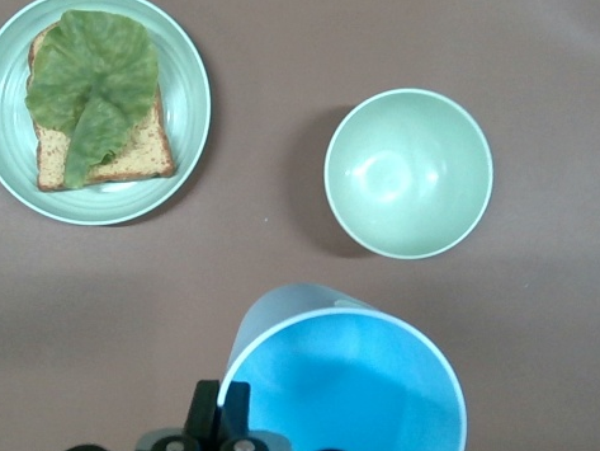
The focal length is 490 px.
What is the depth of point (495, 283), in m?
0.447
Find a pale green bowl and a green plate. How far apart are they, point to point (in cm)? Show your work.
Pale green bowl: at (410, 174), depth ≈ 42.9 cm
Green plate: at (1, 148), depth ≈ 41.8 cm
Gap across the image ≈ 35.3 cm
Depth gap = 42.9 − 41.8 = 1.1 cm
Total distance = √(gap across the image² + depth gap²) = √(35.3² + 1.1²) = 35.3 cm
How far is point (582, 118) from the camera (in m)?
0.445
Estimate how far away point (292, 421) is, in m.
0.214
